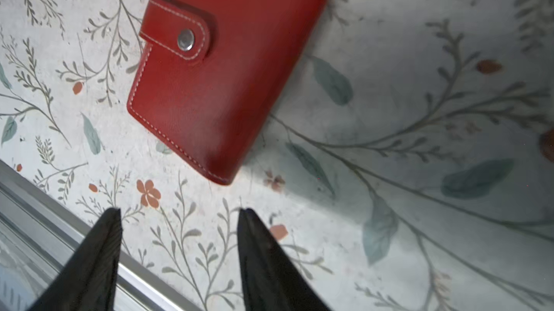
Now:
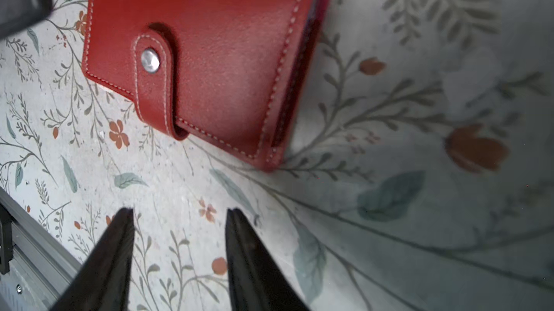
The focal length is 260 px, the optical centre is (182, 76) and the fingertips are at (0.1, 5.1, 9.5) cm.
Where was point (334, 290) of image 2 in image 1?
[400, 253]
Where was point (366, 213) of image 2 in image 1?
[449, 191]
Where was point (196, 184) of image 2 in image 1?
[266, 156]
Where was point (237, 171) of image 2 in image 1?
[319, 146]
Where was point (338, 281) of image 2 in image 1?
[405, 247]
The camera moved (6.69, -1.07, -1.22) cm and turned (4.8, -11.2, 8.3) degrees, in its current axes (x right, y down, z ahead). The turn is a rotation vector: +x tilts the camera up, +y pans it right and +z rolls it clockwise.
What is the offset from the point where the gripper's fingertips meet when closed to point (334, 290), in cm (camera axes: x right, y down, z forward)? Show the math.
Same point in image 1: (400, 253)
Lens distortion: small
With the camera's turn undone = (400, 253) rotated by (-4.8, 11.2, -8.3) degrees = (563, 287)
Disparity in x = 563 − 334 = 229 px
Pixels from centre = 563 − 182 = 381 px
Depth = (focal length × move right − pixels from centre × move ahead) ÷ disparity = (260 × 6.69 − 381 × (-1.22)) ÷ 229 = (1739.4 − (-464.82)) ÷ 229 = 2204.22 ÷ 229 = 9.6 cm
Right of the camera ≈ 5.7 cm
Down from the camera ≈ 7.4 cm
From the fingertips = (right, down, depth) − fingertips = (5.7, 7.4, 9.6) − (0.1, 5.1, 9.5) = (5.6, 2.3, 0.1) cm
If I closed now, would that point be between the fingertips? no
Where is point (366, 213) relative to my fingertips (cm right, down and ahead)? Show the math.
Same point in image 1: (449, 191)
Lens distortion: small
With the camera's turn undone = (449, 191) rotated by (-4.8, 11.2, -8.3) degrees = (622, 198)
Disparity in x = 622 − 366 = 256 px
Pixels from centre = 622 − 182 = 440 px
Depth = (focal length × move right − pixels from centre × move ahead) ÷ disparity = (260 × 6.69 − 440 × (-1.22)) ÷ 256 = (1739.4 − (-536.8)) ÷ 256 = 2276.2 ÷ 256 = 8.9 cm
Right of the camera ≈ 6.4 cm
Down from the camera ≈ 4.4 cm
From the fingertips = (right, down, depth) − fingertips = (6.4, 4.4, 8.9) − (0.1, 5.1, 9.5) = (6.3, -0.7, -0.6) cm
If I closed now, would that point be between the fingertips? no
